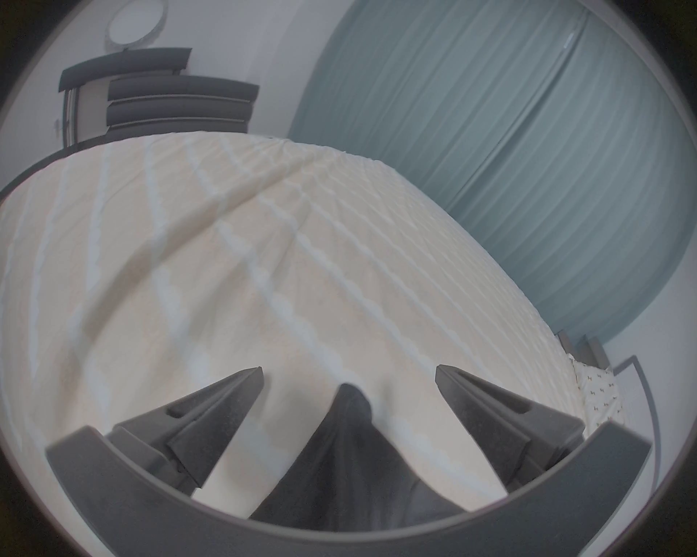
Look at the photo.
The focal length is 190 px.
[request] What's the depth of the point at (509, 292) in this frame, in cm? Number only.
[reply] 57.9
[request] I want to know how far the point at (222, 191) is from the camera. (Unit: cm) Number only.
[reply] 18.2
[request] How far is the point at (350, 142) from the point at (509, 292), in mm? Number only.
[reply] 1501
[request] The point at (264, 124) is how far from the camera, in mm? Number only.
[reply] 1378
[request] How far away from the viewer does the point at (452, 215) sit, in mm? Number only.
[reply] 1116
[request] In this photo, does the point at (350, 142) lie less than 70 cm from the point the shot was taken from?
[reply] nope
